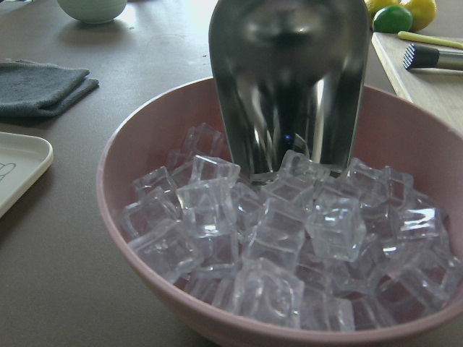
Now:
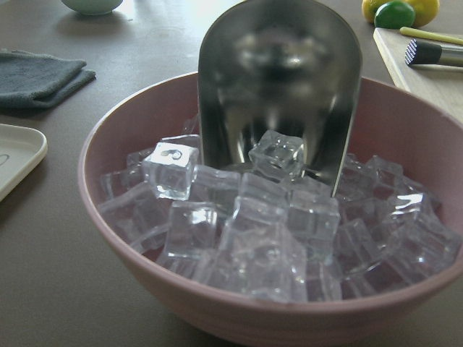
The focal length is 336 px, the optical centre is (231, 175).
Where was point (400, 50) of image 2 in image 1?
[398, 54]
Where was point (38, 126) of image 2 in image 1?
[44, 134]
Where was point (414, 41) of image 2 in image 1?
[412, 45]
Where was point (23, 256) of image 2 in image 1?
[32, 263]
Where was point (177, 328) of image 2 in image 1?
[184, 332]
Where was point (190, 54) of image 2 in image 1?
[191, 61]
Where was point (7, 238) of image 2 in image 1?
[16, 246]
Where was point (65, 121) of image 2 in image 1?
[70, 129]
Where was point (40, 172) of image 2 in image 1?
[46, 179]
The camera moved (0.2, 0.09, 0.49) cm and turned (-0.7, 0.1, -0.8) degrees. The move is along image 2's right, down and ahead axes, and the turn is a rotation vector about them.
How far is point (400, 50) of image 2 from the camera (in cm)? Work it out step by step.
Same point in image 1: (398, 54)
Lens distortion: small
Without the rotation = (398, 54) rotated by (0.7, -0.1, 0.8) degrees = (400, 52)
Shift in y = 52 - 50 = 2 px, too small to triangulate
Depth ~ 49.2 cm
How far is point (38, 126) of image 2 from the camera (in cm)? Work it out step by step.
Same point in image 1: (44, 134)
Lens distortion: small
Without the rotation = (44, 134) rotated by (0.7, -0.1, 0.8) degrees = (44, 127)
Shift in x = 44 - 38 = 6 px, too small to triangulate
Depth ~ 34.5 cm
